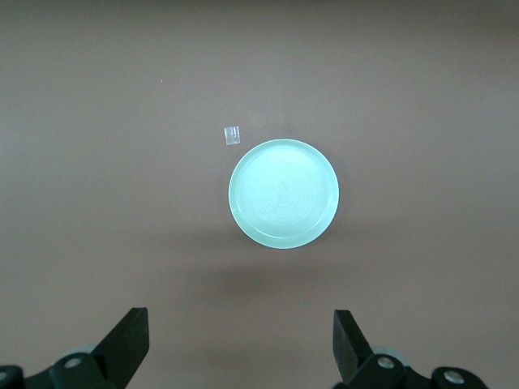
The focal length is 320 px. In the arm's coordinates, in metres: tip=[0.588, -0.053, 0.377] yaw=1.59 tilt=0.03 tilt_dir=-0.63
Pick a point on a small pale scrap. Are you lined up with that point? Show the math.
Small pale scrap: pixel (233, 134)
Going straight down, the gripper lands at: (260, 208)
Offset right in the picture ≈ -0.043 m
Offset up in the picture ≈ 0.127 m
Picture right, in the arm's axes = (cos(yaw), sin(yaw)) = (cos(1.59), sin(1.59)) = (-0.019, 1.000)
Picture up, in the arm's axes = (-sin(yaw), cos(yaw)) = (-1.000, -0.019)
Move = offset right · picture right + offset up · picture up = -0.043 · (-0.019, 1.000) + 0.127 · (-1.000, -0.019) = (-0.126, -0.045) m
Target = tip + move = (0.588, -0.053) + (-0.126, -0.045) = (0.462, -0.098) m
Distance to move = √((-0.126)² + (-0.045)²) = 0.134 m
Lined up (within 0.02 m)? 0.134 ≥ 0.02, so no
